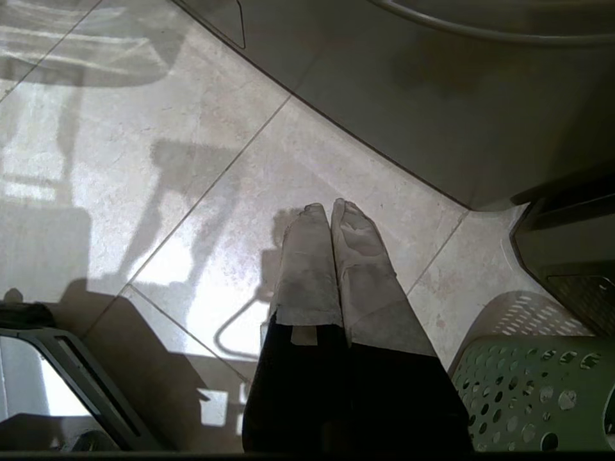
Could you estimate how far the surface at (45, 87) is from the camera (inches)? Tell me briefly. From the lens, the surface at (45, 87) is about 24.7 inches away.
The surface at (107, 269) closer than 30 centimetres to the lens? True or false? false
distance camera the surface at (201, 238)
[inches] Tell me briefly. Seen from the camera, the surface at (201, 238) lies at a depth of 24.6 inches.
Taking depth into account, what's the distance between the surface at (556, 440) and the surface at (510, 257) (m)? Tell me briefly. Between the surface at (556, 440) and the surface at (510, 257), the distance is 0.356 metres.
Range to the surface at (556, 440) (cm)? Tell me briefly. The estimated depth of the surface at (556, 440) from the camera is 35.5 centimetres.
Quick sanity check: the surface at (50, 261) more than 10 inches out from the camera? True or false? true
